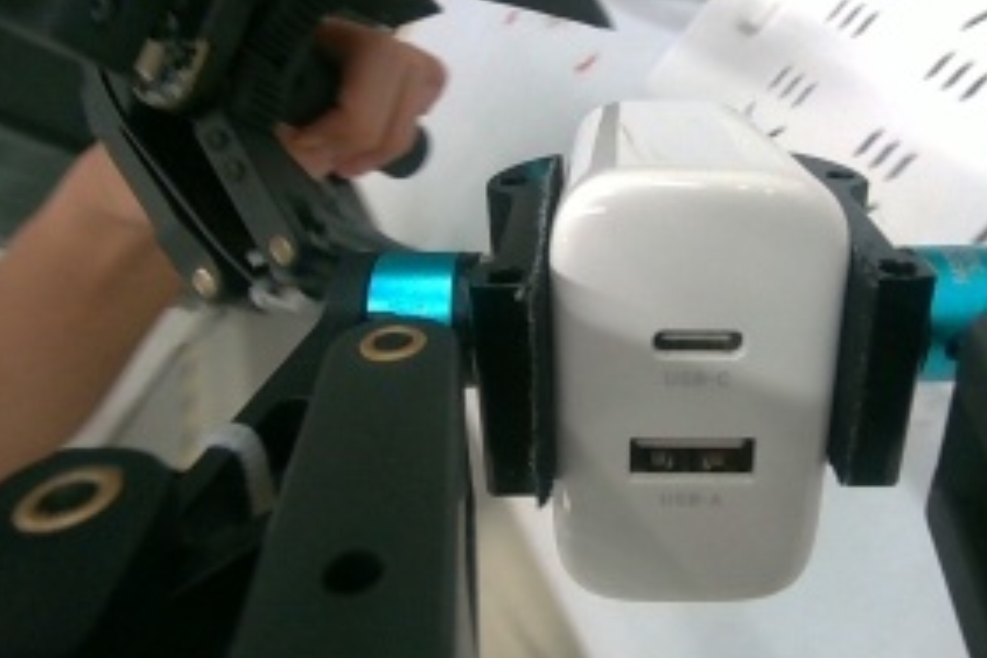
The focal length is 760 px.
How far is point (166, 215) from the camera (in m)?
0.181
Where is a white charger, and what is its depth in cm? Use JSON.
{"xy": [698, 225], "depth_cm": 8.4}
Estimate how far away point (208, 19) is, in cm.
18.3
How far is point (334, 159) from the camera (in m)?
0.240
